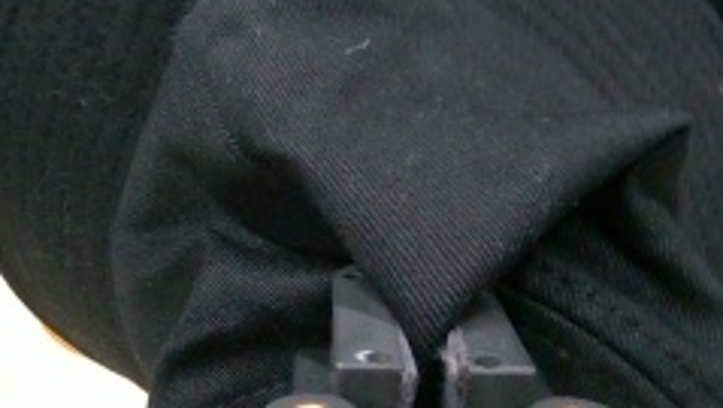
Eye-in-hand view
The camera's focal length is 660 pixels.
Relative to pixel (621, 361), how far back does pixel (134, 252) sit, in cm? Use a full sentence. The depth gap between pixel (621, 361) and the farther pixel (134, 252) is 2.8 cm.
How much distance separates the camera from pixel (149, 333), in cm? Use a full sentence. The z-distance from the camera to pixel (149, 333) is 11.9 cm.
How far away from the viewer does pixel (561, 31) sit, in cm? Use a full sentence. The z-distance from the camera to pixel (561, 31) is 10.6 cm.
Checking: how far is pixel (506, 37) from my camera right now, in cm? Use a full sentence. The range from the camera to pixel (506, 37) is 10.1 cm.
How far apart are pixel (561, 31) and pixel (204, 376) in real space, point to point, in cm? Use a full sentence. As the crow flies, pixel (561, 31) to pixel (204, 376) is 7.6 cm.
